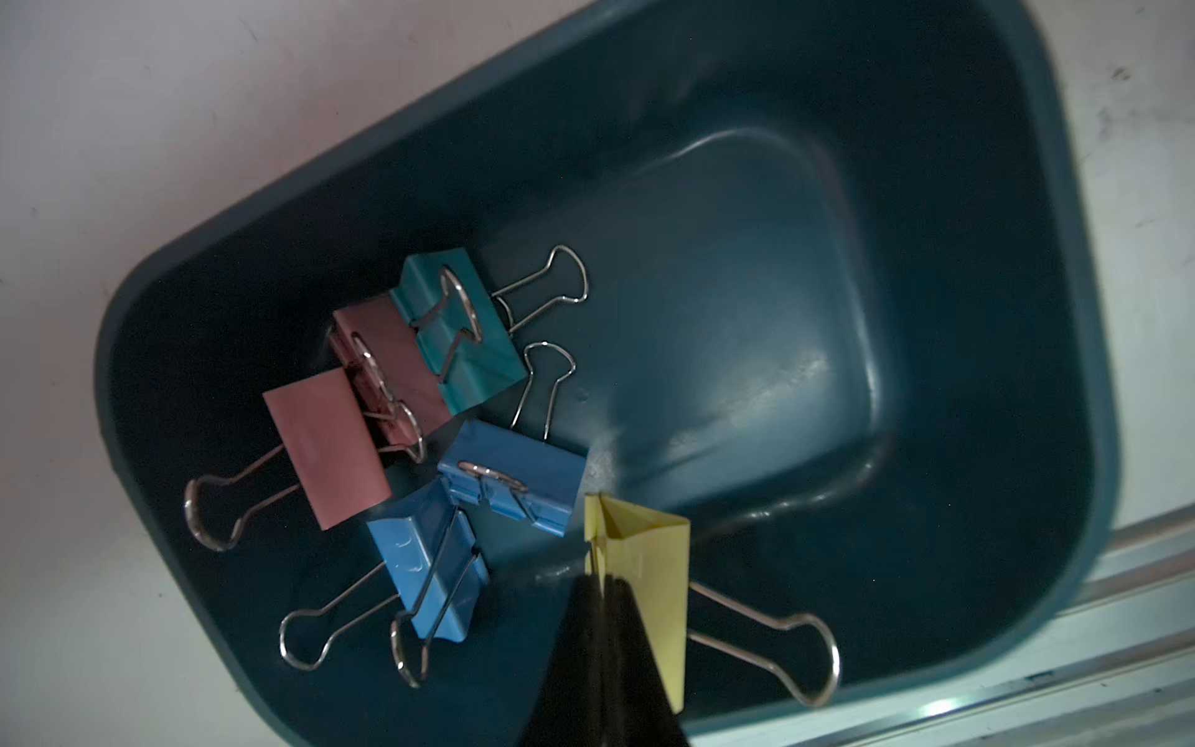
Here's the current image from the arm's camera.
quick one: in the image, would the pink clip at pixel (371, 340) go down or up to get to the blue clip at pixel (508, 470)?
down
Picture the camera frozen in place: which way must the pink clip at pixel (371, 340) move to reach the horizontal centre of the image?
right
